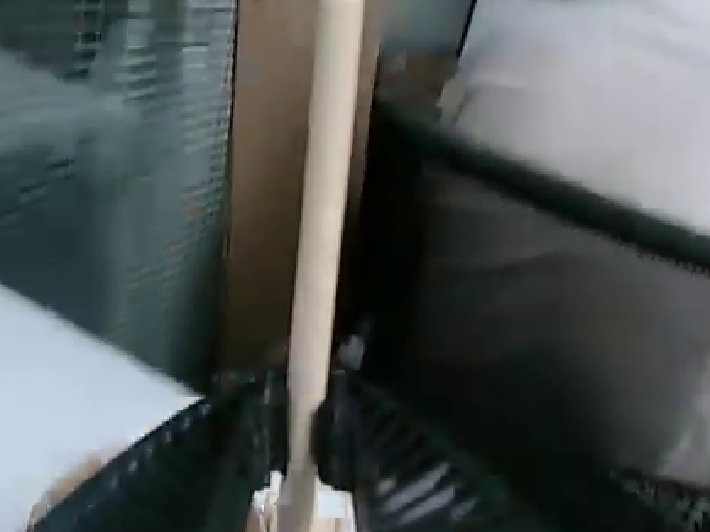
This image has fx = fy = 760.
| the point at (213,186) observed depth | 48 in. |
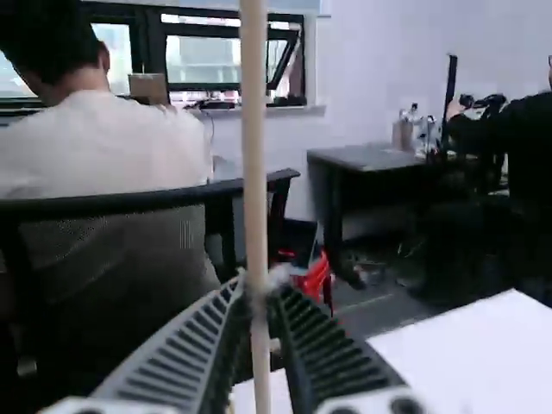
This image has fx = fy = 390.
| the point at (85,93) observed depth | 26 in. |
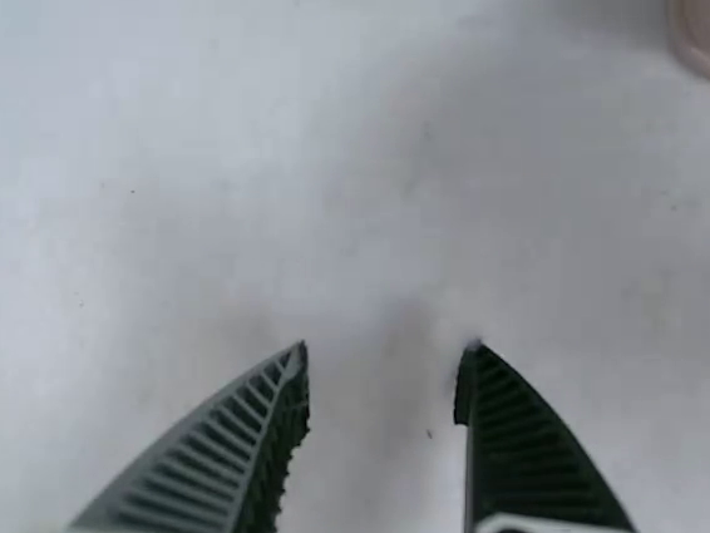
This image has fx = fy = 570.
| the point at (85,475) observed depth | 6 in. |
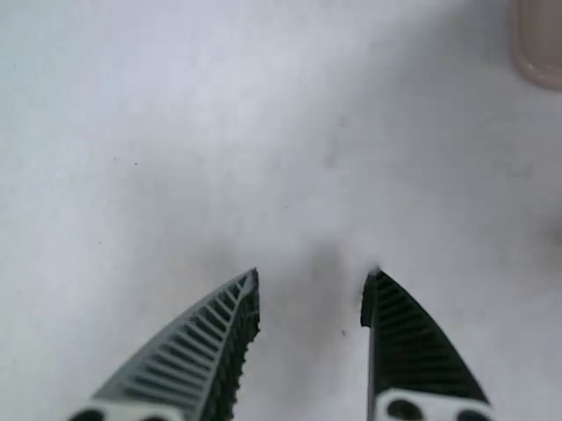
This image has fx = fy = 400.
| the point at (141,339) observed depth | 6 in. |
